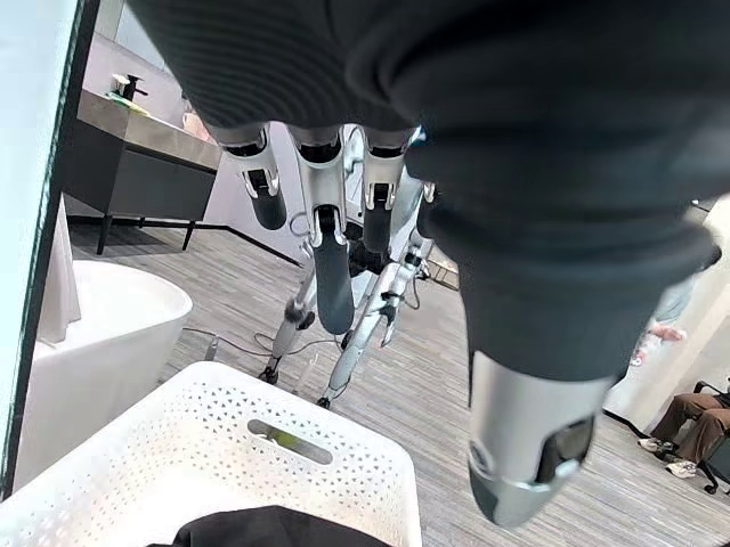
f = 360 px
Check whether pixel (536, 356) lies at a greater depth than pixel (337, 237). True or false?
False
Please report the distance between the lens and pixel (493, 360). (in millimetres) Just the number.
66
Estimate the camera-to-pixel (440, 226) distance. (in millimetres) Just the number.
62
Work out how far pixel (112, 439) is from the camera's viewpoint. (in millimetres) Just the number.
307
